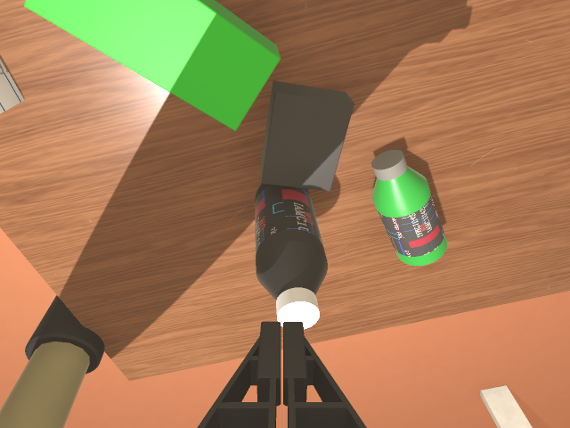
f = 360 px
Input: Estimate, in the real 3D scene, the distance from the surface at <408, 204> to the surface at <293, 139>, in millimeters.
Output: 122
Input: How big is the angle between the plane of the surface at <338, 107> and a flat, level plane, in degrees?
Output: 1
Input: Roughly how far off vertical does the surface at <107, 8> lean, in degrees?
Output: 90
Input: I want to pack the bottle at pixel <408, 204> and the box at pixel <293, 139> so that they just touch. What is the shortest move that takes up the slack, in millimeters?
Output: 35
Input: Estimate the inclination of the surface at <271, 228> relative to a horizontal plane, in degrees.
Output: 90
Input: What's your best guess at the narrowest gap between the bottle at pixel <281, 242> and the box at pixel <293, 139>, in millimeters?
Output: 6
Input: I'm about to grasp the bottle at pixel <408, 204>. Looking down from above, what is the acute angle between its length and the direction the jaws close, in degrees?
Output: 62
